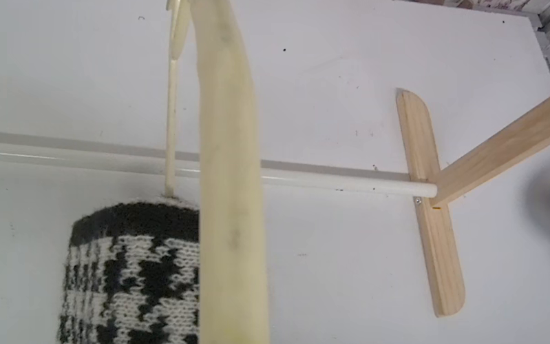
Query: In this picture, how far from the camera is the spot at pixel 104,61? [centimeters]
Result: 43 cm
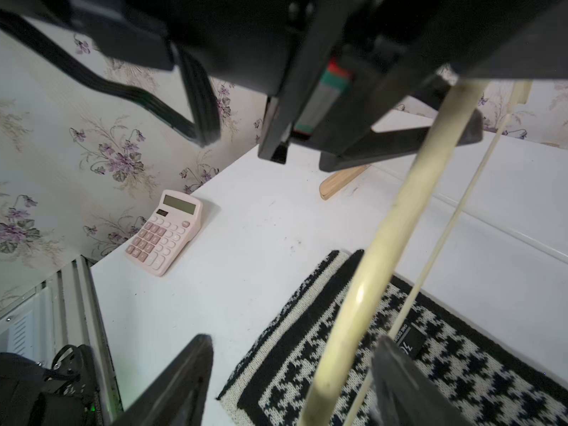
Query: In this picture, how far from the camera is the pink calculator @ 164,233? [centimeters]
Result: 46 cm
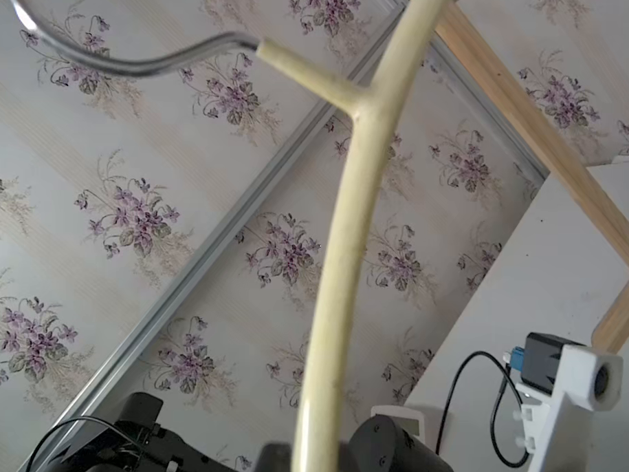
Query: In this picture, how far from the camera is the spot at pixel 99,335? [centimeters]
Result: 66 cm
